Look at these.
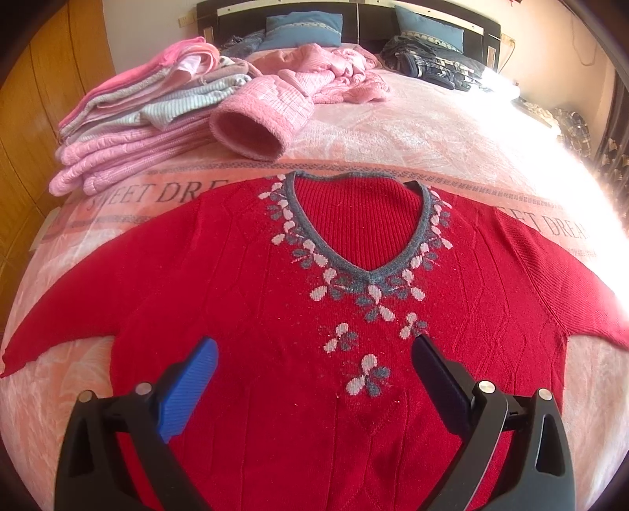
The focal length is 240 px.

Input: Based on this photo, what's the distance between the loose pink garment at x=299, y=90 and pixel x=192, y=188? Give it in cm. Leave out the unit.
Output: 26.4
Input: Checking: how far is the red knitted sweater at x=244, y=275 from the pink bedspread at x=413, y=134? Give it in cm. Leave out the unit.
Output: 38.3
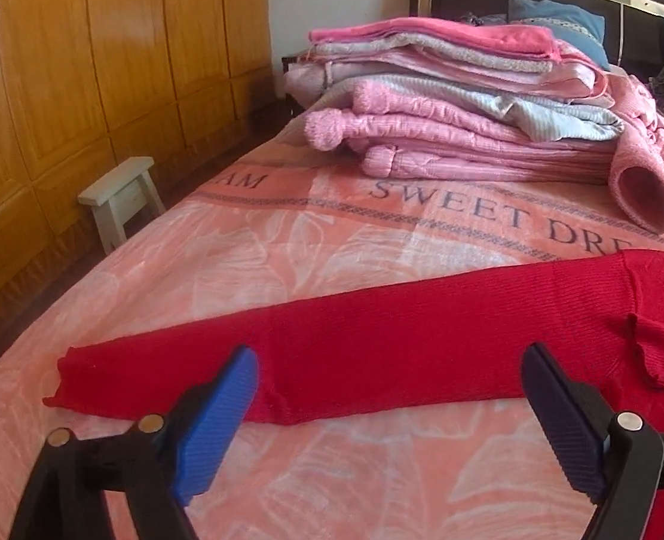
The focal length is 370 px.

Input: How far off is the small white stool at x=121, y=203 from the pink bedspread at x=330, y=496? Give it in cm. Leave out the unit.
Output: 126.1
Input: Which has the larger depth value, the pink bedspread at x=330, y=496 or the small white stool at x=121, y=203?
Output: small white stool
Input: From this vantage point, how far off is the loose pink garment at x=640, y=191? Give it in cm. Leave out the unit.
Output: 32.8
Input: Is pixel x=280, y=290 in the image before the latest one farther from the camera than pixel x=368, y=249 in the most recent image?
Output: No.
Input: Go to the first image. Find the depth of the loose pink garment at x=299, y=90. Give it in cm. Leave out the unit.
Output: 35.3
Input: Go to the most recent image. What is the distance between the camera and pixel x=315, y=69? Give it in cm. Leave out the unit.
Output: 45.5
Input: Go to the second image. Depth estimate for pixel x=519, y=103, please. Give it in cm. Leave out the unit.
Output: 36.4
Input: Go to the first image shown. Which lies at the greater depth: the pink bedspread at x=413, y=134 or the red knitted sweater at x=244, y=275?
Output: pink bedspread
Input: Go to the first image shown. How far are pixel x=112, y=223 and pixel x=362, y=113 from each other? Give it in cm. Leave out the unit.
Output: 49.2
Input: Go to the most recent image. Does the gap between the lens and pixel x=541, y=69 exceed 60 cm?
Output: No.
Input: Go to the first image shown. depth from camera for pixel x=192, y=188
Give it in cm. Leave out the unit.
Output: 28.3
